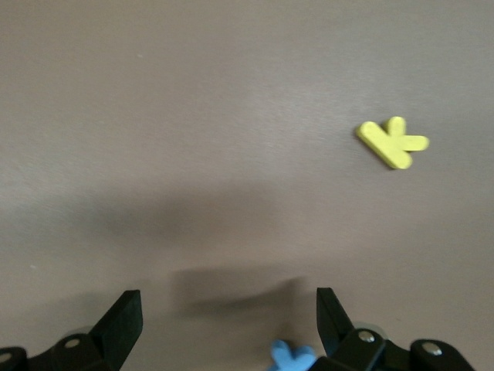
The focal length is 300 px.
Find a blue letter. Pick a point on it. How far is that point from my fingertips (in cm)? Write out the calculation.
Where the fingertips would meet: at (229, 295), depth ≈ 16.4 cm
Blue letter: at (291, 359), depth ≈ 16.6 cm
Forward = object depth - fingertip depth = 16.6 - 16.4 = 0.2 cm
Right of the fingertips ≈ 3.5 cm
Down from the fingertips ≈ 3.6 cm
Total distance = sqrt(forward^2 + right^2 + down^2) = sqrt(0.2^2 + 3.5^2 + 3.6^2) = 5.0 cm
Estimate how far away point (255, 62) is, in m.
0.161
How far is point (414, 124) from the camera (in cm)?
16.6
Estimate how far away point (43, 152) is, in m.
0.160
